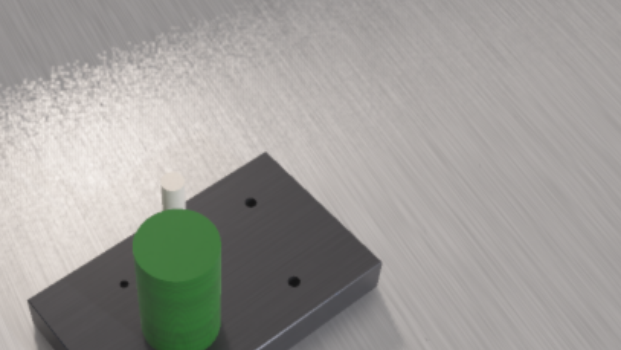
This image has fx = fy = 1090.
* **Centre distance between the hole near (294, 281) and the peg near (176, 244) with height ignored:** 5.3 cm
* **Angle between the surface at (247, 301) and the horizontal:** 0 degrees
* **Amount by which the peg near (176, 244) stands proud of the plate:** 5.8 cm
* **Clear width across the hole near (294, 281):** 0.6 cm
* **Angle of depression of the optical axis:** 51 degrees
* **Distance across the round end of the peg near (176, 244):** 3.4 cm
